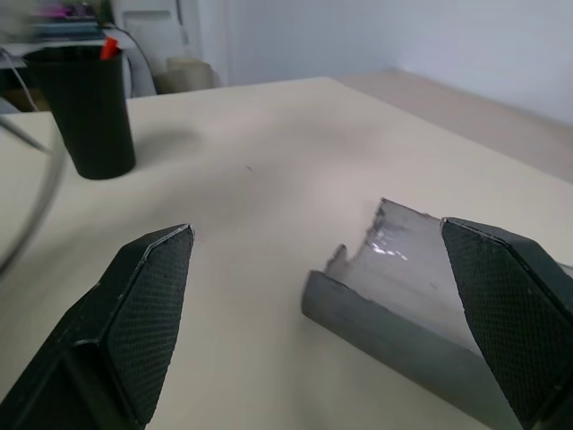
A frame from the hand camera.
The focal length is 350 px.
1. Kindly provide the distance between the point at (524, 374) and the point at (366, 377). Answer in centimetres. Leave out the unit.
14.2
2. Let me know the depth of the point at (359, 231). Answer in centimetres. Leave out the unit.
29.8
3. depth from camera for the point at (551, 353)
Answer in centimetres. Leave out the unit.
6.1
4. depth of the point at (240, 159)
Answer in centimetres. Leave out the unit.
40.3
